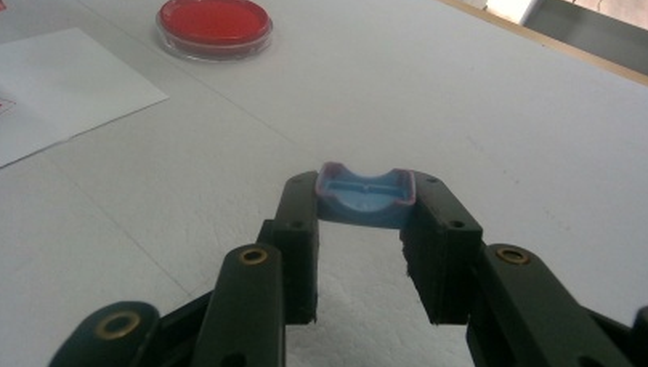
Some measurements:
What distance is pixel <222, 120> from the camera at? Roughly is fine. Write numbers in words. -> Twenty centimetres
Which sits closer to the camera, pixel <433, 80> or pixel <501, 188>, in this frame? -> Pixel <501, 188>
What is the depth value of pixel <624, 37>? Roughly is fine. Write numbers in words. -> One hundred twenty-nine centimetres
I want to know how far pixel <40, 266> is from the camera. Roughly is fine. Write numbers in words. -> Thirteen centimetres
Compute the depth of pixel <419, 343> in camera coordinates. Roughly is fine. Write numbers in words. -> Thirteen centimetres
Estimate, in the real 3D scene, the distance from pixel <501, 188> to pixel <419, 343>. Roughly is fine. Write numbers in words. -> Eleven centimetres
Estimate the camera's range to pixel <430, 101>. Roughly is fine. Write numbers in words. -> Twenty-four centimetres
